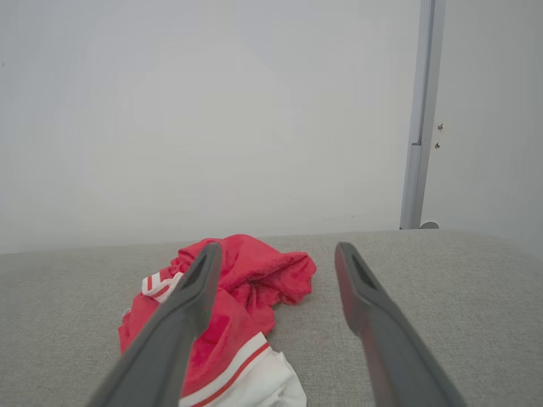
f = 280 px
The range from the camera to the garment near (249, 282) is 26.9 cm.
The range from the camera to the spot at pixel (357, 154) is 57.5 cm.
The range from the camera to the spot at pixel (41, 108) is 55.2 cm.
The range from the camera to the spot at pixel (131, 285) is 36.5 cm.
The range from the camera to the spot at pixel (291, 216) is 62.2 cm.
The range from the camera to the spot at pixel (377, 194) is 60.3 cm.
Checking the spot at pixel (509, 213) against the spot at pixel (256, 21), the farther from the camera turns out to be the spot at pixel (509, 213).
